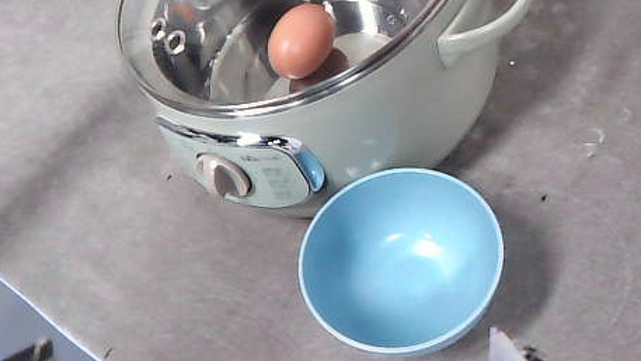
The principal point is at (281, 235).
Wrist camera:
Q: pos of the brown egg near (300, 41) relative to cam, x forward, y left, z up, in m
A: (0.439, -0.013, 0.135)
